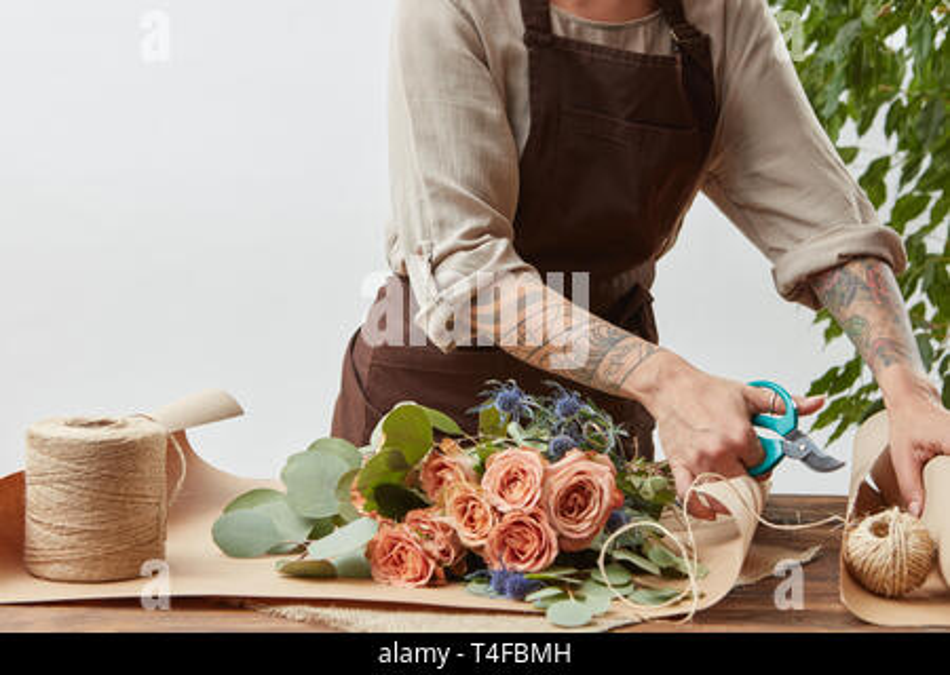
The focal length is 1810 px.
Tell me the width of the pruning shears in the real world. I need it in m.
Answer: approx. 0.07m
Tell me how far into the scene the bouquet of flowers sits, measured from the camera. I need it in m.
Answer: approx. 1.91m
